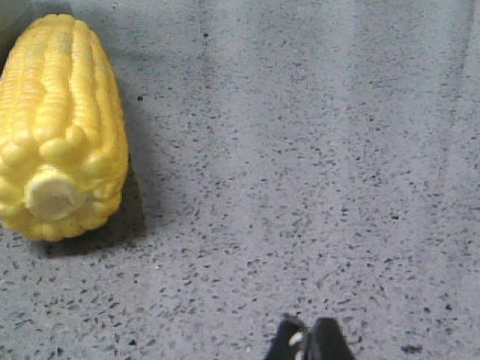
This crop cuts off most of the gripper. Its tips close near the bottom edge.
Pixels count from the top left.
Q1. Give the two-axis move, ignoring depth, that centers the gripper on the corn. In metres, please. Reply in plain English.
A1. Needs 0.080 meters to the left and 0.029 meters up to point at the corn.

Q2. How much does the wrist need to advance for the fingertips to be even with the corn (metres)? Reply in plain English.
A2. About 0.071 meters, forward only.

